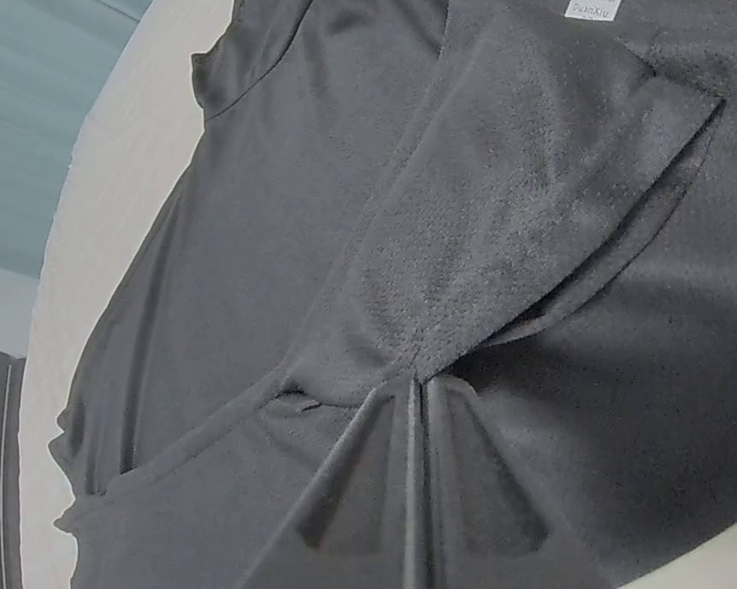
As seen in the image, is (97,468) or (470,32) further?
(97,468)

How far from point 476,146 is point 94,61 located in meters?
1.855

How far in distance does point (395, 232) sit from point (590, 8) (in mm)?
95

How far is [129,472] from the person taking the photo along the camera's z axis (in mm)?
294

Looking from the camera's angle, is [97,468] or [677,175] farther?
[97,468]

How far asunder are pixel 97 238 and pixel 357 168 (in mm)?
537

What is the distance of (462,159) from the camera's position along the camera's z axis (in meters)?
0.122

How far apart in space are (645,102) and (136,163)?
554mm

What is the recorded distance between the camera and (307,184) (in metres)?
0.205

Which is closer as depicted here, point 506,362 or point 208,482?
point 506,362

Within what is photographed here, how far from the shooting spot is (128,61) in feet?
3.051

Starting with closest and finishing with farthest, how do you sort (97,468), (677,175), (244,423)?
(677,175) → (244,423) → (97,468)

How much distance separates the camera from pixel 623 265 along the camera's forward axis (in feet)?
0.328

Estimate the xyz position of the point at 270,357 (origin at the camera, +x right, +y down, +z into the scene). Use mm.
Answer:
(-43, 29, 205)

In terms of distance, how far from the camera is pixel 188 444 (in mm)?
245

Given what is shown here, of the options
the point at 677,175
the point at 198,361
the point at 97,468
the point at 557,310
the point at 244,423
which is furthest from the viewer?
the point at 97,468

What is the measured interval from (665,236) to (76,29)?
1.874 metres

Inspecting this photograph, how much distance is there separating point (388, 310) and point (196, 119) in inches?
12.73

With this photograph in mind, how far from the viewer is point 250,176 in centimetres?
24.7

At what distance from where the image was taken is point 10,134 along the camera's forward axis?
1.531 metres

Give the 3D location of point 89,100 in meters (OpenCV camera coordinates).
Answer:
(-1.154, -0.701, 1.525)

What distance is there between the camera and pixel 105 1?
1.224m

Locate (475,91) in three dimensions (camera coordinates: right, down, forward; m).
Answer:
(0.031, -0.058, 0.118)
